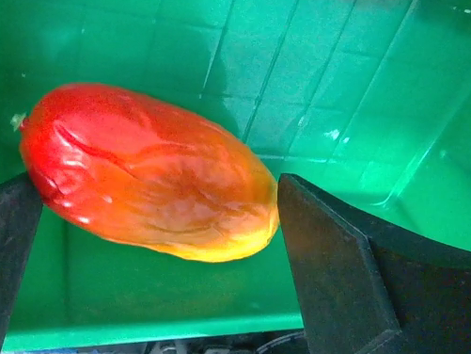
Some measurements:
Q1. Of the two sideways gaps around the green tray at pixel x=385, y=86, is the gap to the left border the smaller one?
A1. no

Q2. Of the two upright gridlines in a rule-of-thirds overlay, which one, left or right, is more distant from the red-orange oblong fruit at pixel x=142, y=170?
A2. right

